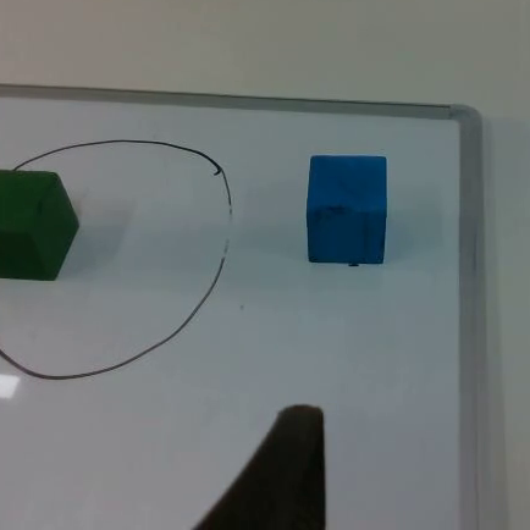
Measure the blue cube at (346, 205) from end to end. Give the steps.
Real span ≈ 7.0 cm
Edge pixels: (346, 155), (346, 264)
Apparent span = 264 − 155 = 109 px
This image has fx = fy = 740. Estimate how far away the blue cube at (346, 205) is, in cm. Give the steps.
Distance = focal length × real span ÷ apparent span = 740 × 7.0 ÷ 109 = 47.5 cm
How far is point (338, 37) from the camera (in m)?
0.661
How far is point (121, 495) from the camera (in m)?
0.384
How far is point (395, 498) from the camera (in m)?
0.380
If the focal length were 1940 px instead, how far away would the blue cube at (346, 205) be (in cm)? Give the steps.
Distance = focal length × real span ÷ apparent span = 1940 × 7.0 ÷ 109 = 124.6 cm
